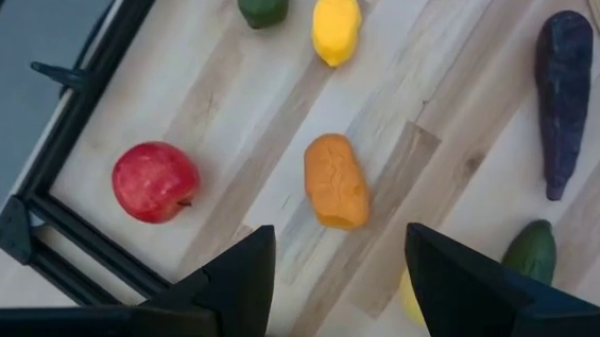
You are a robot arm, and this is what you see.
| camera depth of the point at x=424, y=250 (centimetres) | 9 |
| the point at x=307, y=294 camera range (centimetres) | 36 |
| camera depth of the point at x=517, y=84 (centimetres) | 33 |
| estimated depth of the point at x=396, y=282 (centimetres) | 34 |
